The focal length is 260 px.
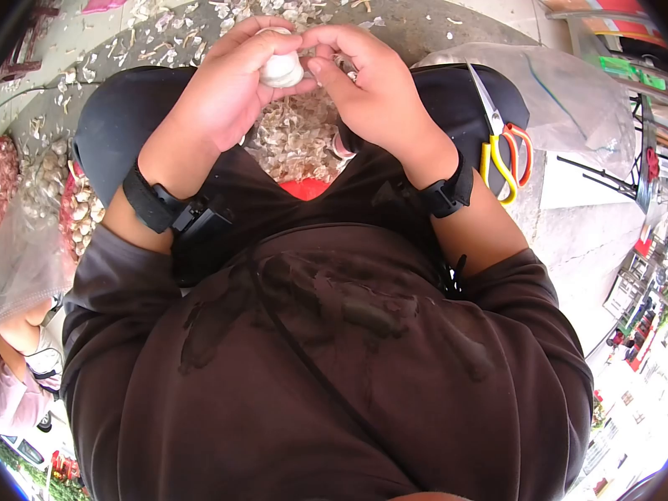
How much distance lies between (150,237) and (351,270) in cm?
18.2

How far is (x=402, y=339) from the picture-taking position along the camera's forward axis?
0.527 ft

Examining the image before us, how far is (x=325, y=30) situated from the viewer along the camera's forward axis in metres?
0.141

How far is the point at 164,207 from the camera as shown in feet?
0.549

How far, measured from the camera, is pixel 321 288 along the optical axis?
0.629 ft

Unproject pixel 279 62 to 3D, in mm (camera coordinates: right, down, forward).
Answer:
(-41, -143, 154)

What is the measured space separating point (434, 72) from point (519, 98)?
0.119m

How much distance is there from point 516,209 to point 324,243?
3.370ft

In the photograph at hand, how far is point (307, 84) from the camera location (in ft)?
0.652

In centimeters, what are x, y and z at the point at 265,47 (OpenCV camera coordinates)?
(-4.6, -13.7, 12.8)

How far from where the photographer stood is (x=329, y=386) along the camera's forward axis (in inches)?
5.44

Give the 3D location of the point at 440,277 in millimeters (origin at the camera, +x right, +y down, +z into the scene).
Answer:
(125, 31, 283)

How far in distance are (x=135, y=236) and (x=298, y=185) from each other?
0.505 metres

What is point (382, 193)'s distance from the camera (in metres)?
0.265

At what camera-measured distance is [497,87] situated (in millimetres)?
207

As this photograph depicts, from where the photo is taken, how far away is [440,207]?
0.224m

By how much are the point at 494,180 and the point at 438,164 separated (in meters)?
0.124

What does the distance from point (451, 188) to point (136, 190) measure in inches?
10.44
